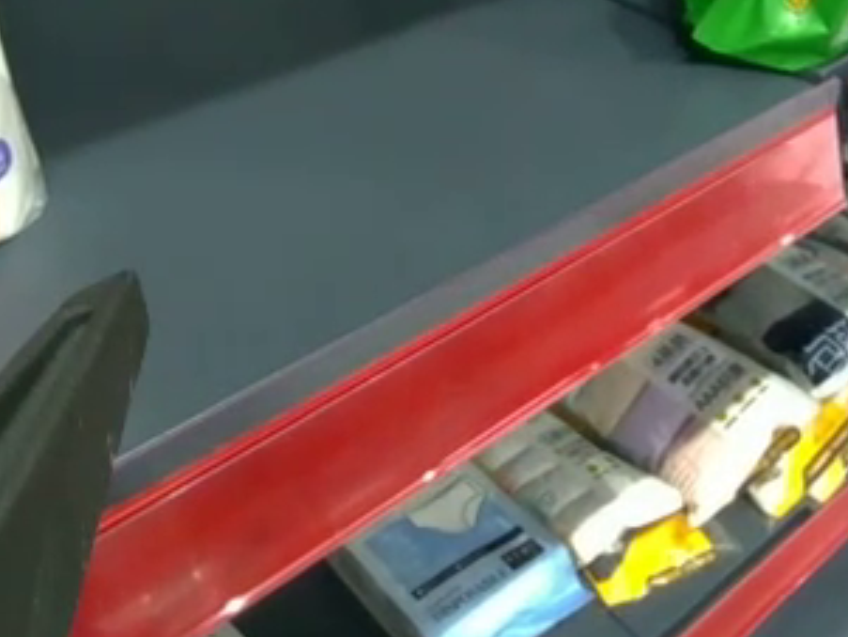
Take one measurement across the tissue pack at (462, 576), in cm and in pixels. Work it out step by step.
Physical size ≈ 13.3 cm
Edge pixels: (388, 634), (538, 518)
Apparent size = sqrt((538 - 388)^2 + (634 - 518)^2) = 190 px
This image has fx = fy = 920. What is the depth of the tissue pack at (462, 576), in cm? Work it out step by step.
Depth = focal length * physical size / apparent size = 920 * 13.3 / 190 = 64.4 cm
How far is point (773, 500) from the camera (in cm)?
71.1
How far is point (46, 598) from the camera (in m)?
0.096
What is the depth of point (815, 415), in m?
0.702
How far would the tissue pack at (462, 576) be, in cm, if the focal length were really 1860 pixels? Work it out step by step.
Depth = focal length * physical size / apparent size = 1860 * 13.3 / 190 = 130.2 cm
